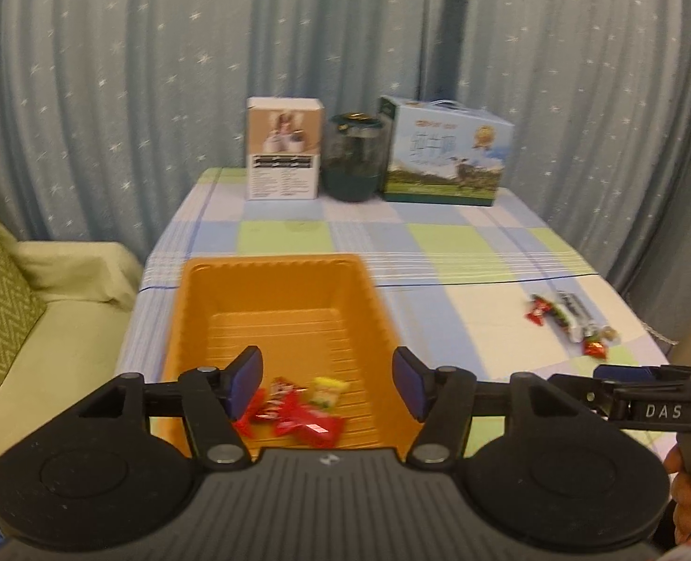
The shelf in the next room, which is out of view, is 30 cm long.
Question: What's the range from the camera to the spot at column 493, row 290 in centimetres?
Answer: 51.7 centimeters

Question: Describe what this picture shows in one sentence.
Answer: A black gripper is in front of a table with a checked tablecloth, where an orange bin holds a few wrapped items, more small items lie to the right, and two boxes and a dark jar stand at the back near blue-grey curtains.

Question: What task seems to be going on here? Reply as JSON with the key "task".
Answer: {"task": "sorting small wrapped items between the table and an orange bin"}

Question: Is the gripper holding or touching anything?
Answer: The gripper does not appear to be holding anything.

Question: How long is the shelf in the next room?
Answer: The shelf in the next room is 30 cm long.

